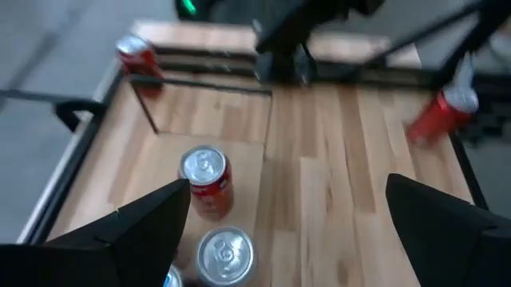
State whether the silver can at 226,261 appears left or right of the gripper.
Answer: Left
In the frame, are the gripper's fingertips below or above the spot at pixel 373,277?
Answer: Above
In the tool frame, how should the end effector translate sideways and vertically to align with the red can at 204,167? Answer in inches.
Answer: Left by 2.8 in / down by 2.8 in
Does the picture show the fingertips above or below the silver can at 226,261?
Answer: Above
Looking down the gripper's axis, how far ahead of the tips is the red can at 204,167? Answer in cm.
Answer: 17.7 cm
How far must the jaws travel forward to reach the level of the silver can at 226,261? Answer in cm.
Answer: 9.3 cm
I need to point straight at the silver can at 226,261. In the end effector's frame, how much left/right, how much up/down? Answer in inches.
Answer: Left by 1.5 in / down by 5.1 in
